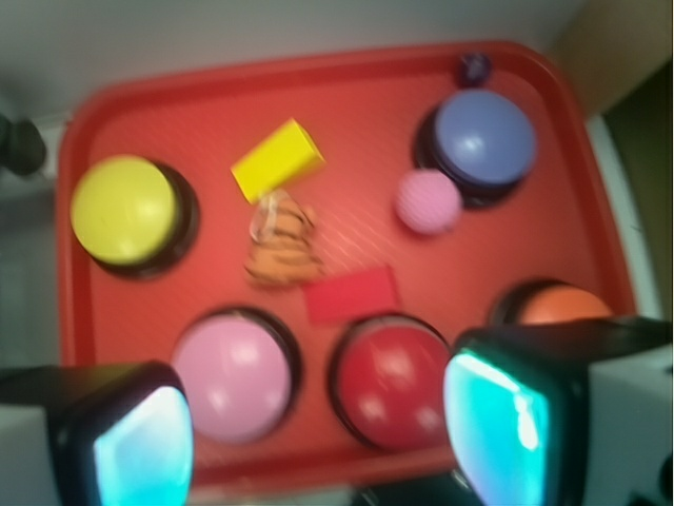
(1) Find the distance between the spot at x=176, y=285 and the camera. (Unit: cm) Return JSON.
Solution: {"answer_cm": 24.8}
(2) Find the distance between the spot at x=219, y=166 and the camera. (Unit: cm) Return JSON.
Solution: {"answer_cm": 26.3}
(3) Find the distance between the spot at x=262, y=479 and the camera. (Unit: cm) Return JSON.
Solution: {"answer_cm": 21.5}
